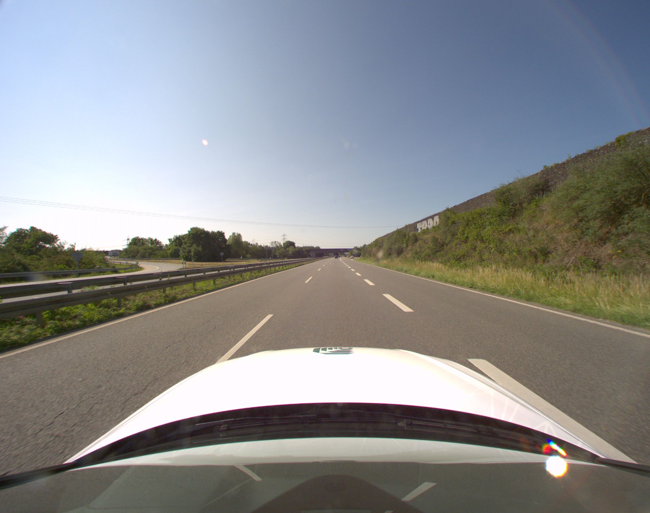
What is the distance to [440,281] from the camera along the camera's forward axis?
13.9 m

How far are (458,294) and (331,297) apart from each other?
4.83 meters

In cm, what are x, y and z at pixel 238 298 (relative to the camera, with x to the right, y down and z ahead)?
(-328, 155, 872)

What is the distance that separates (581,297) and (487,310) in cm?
269

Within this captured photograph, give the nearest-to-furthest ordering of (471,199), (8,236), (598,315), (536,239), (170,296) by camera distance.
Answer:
(598,315) → (170,296) → (536,239) → (471,199) → (8,236)

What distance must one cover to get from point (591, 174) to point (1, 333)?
20.8 metres

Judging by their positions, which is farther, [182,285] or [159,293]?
[182,285]

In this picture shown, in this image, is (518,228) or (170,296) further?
(518,228)

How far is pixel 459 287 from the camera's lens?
11128 millimetres

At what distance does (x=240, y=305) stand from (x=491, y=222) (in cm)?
1987

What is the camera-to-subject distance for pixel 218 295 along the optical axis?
9.62 meters

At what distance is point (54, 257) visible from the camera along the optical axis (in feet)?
117

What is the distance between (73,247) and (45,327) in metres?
44.8

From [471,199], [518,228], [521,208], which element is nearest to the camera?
[518,228]

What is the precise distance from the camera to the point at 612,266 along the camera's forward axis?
29.4 ft

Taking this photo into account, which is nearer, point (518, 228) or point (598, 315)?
point (598, 315)

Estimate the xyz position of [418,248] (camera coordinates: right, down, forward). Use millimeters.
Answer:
(12175, -931, 33150)

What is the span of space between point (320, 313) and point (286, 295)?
10.3 ft

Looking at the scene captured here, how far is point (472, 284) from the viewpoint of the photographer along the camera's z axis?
35.8 ft

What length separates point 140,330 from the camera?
5.08 meters

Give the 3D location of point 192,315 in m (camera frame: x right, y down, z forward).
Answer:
(-3.62, 1.57, 6.42)

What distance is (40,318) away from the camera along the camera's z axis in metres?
5.54

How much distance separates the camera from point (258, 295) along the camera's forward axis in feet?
31.1
